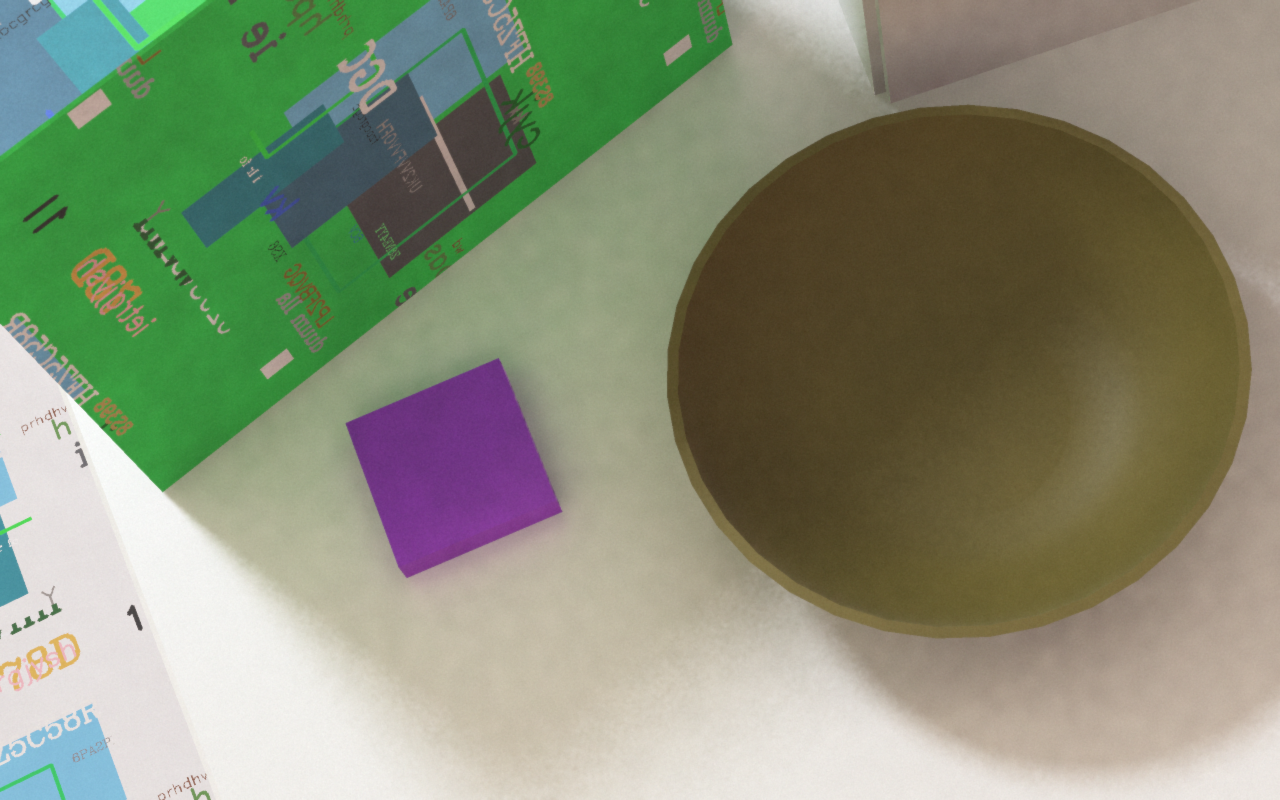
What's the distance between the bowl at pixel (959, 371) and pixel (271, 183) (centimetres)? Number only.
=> 19.6
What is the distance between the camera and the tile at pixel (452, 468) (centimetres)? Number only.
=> 68.0
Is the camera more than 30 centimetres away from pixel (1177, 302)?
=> Yes.
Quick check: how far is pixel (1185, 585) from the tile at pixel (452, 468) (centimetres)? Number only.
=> 20.3
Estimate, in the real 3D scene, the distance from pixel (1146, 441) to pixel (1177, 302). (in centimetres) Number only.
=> 3.8
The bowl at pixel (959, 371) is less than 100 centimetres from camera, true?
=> Yes.
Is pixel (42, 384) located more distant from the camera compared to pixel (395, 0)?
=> Yes.
